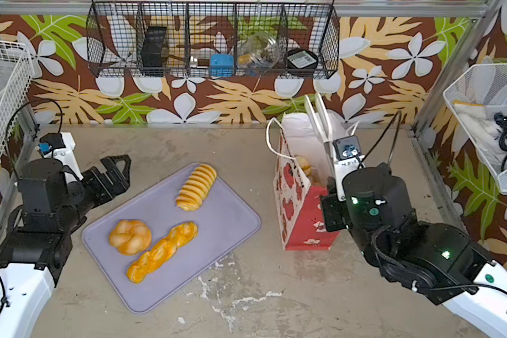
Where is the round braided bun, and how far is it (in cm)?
(128, 237), 95.9 cm
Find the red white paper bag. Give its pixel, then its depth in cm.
(301, 173), 79.5 cm
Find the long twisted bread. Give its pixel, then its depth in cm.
(180, 233), 97.6 cm
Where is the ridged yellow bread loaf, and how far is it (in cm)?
(192, 192), 103.2 cm
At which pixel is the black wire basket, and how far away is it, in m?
(155, 33), 0.994 m
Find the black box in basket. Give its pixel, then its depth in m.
(153, 48), 1.028 m
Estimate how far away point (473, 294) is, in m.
0.437
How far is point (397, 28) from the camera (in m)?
1.032
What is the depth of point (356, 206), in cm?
49.6
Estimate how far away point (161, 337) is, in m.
0.851
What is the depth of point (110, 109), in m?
1.240
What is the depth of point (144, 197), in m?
1.066
